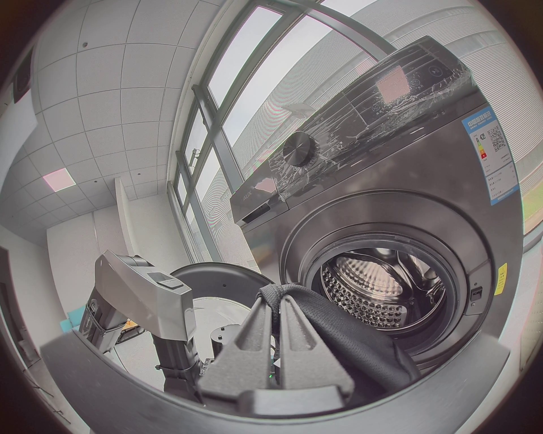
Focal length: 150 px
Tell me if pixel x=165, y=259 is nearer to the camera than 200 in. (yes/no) Yes
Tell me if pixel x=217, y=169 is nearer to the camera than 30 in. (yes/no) No
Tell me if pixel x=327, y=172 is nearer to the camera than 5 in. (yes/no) No
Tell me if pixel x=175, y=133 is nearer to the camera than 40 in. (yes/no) No
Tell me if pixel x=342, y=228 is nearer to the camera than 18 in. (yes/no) Yes
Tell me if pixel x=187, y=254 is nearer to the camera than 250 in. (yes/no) Yes
